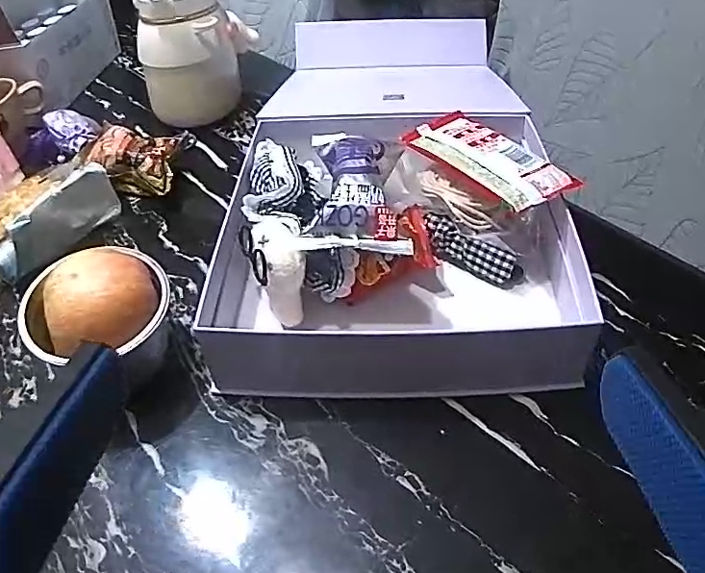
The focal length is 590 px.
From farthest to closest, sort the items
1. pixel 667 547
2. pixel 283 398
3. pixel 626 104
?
1. pixel 626 104
2. pixel 283 398
3. pixel 667 547

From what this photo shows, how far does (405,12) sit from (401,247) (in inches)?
81.33

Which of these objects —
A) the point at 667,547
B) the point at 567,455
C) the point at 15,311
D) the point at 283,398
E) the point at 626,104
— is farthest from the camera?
the point at 626,104

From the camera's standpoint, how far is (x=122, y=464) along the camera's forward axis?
1.046ft

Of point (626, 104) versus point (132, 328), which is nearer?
point (132, 328)

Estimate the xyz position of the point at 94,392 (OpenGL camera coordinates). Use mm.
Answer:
(-47, -21, -100)

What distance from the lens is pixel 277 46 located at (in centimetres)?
70.3

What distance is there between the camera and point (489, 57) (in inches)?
27.37

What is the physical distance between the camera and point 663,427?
3.46 inches

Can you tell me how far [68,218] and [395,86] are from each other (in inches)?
12.73

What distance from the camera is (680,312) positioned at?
1.216 feet

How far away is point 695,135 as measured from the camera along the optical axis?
55.5cm

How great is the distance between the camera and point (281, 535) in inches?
11.41

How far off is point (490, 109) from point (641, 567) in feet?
1.17

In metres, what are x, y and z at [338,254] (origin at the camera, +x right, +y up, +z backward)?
(-0.009, 0.020, -0.364)

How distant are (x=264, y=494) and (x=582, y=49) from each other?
0.59 m

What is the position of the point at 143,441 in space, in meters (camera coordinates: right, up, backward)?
(-0.123, -0.096, -0.330)

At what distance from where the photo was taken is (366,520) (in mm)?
294

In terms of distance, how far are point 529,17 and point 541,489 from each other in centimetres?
56.7

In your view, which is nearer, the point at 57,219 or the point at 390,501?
the point at 390,501

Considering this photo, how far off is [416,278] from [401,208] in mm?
51

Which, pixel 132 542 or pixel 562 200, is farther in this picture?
pixel 562 200

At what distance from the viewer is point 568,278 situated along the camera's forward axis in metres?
0.35
